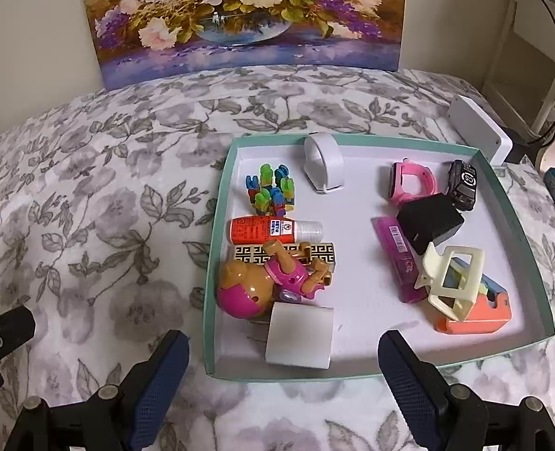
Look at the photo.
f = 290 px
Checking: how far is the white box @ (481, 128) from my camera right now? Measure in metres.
0.295 metres
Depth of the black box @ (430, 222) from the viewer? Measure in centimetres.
21.5 centimetres
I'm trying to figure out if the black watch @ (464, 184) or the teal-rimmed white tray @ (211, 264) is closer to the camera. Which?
the teal-rimmed white tray
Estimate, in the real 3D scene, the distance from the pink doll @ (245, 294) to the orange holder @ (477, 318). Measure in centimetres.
17.5 centimetres
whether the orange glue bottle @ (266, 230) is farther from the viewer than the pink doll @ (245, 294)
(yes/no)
yes
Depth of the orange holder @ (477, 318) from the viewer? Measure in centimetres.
17.2 centimetres
